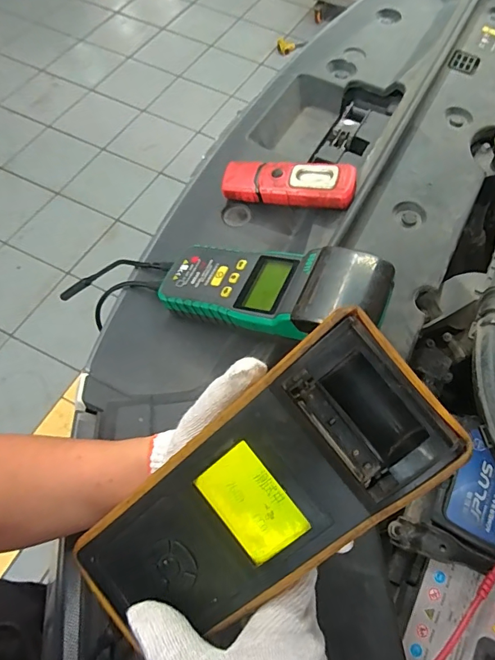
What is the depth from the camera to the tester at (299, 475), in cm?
26.5
